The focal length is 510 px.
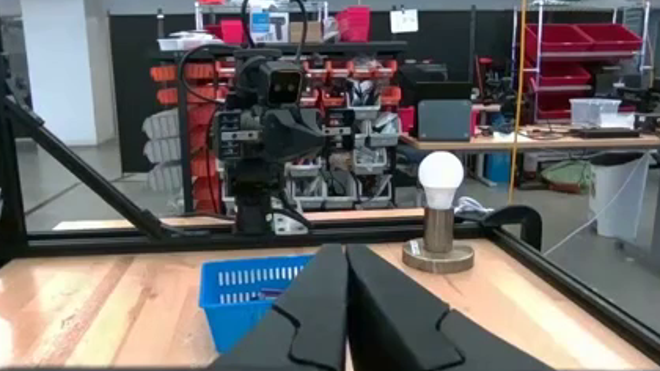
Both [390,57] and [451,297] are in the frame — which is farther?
[390,57]

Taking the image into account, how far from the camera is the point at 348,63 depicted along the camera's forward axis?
7.492 feet

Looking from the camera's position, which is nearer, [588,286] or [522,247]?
[588,286]

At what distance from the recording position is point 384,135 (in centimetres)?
230.2

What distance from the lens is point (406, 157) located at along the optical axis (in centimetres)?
241.3

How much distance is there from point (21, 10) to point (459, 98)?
4378 millimetres

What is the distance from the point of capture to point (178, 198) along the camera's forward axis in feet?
9.00

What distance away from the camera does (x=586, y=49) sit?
12.842 ft

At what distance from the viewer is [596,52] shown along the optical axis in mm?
3931

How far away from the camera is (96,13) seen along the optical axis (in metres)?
4.71

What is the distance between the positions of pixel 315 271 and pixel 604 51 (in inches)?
176.64

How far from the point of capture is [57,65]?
184.86 inches

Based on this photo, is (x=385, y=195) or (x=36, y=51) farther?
(x=36, y=51)

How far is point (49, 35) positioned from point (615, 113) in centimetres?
469.1

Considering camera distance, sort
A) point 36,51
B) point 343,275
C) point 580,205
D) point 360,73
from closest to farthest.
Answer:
point 343,275 < point 360,73 < point 580,205 < point 36,51

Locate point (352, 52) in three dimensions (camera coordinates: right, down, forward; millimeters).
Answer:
(98, -587, 2263)

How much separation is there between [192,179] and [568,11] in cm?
377.4

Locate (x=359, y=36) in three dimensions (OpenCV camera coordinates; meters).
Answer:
(0.129, -0.673, 2.318)

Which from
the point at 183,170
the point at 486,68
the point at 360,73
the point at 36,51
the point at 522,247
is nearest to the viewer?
the point at 522,247

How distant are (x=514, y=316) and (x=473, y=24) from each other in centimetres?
418.5

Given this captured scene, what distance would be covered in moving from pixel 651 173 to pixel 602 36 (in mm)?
1472

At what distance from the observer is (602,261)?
2.91m

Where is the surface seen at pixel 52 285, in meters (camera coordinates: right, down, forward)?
(-0.355, 0.128, 0.629)
